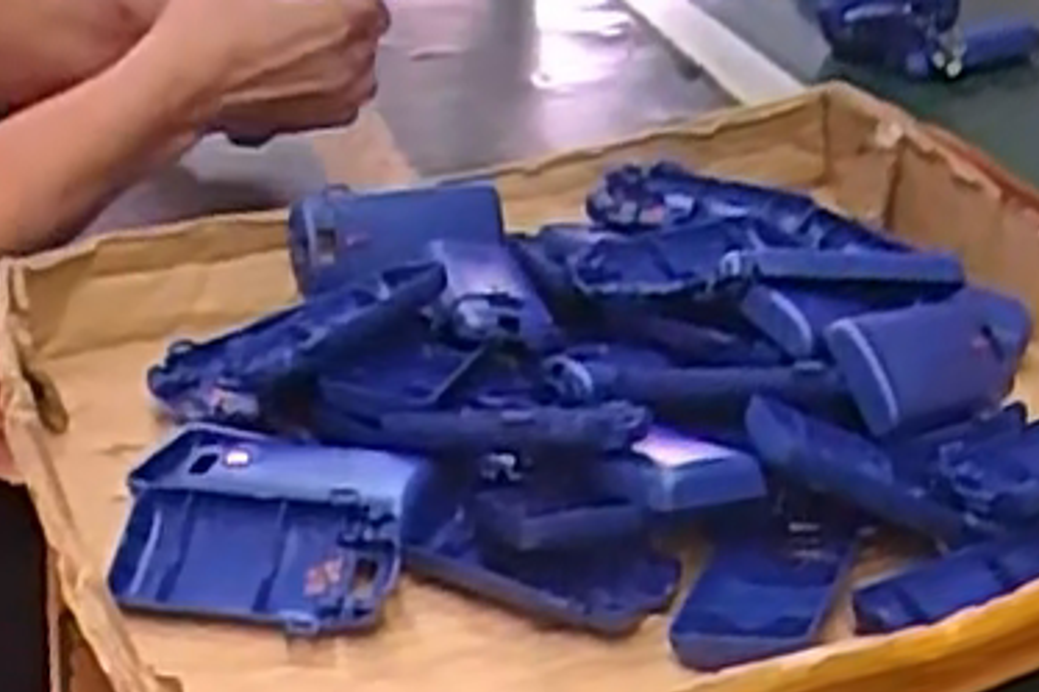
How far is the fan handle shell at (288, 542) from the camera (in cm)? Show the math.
Edge pixels: (128, 510), (401, 554)
Physical size ≈ 9.3 cm
Apparent size = √((401 - 128)² + (554 - 510)²) = 277 px
Focal length ≈ 1680 px
Depth = focal length · physical size / apparent size = 1680 · 9.3 / 277 = 56.4 cm
